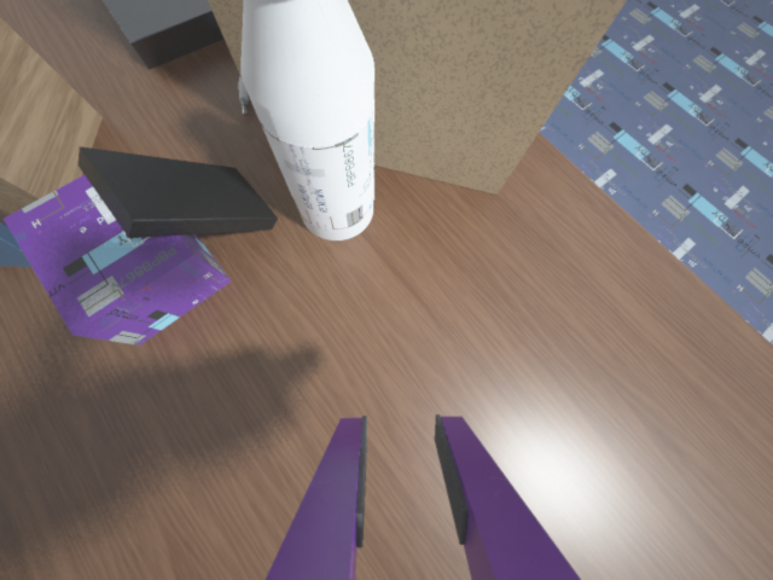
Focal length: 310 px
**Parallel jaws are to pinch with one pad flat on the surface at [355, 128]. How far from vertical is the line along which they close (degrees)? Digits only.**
90

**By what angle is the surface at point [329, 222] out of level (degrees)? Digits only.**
90

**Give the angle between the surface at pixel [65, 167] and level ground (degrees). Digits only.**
90

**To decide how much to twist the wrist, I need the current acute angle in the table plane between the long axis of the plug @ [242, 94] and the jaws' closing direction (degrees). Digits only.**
81

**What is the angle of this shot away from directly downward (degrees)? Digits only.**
17

